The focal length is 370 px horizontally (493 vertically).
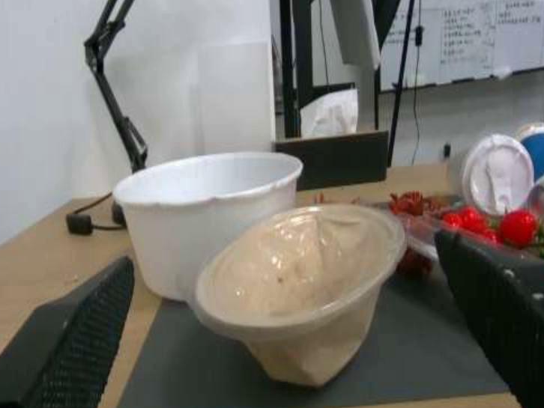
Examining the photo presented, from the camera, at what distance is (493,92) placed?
2843mm

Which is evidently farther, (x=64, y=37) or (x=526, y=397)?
(x=64, y=37)

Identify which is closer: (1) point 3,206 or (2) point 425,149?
(1) point 3,206

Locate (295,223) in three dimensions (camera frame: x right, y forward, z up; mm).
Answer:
(23, 361, -15)

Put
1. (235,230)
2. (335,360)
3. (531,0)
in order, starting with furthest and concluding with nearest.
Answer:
(531,0)
(235,230)
(335,360)

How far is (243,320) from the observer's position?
0.204 meters

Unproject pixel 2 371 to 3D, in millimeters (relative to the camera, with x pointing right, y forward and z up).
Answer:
(-55, 70, -26)

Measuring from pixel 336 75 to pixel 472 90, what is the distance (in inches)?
41.26

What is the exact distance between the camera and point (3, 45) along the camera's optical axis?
76.3 centimetres

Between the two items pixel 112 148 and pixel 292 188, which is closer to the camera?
pixel 292 188

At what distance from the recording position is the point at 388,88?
2.571 meters

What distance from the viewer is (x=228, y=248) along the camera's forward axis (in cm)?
31.0

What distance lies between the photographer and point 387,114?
274.7 centimetres

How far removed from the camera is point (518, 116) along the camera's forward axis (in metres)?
2.889

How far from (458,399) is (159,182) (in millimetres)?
397

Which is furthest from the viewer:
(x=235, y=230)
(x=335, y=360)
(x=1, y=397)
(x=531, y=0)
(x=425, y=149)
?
(x=425, y=149)

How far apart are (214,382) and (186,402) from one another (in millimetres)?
25

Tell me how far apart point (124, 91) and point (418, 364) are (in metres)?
0.725

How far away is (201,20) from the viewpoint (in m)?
0.766

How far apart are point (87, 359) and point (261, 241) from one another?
0.832 feet

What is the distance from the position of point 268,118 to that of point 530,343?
71.5 cm

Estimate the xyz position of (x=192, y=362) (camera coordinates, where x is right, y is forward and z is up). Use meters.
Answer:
(-0.063, 0.290, -0.096)

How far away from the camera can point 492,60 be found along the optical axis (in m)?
2.569
